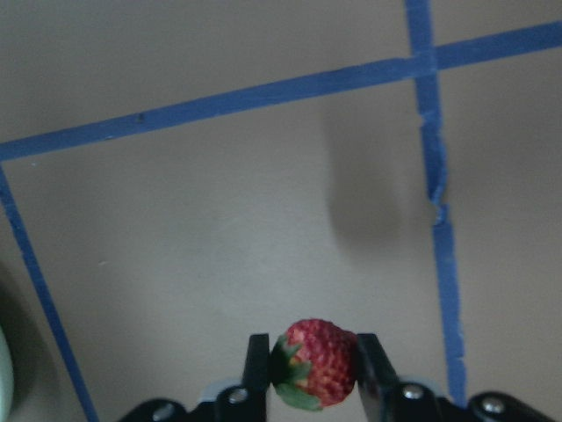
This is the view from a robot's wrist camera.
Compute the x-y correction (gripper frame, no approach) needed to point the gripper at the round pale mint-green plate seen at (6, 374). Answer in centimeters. 18.5 centimeters left; 5.2 centimeters down.
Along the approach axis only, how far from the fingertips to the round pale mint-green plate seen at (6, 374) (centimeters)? 8.5 centimeters.
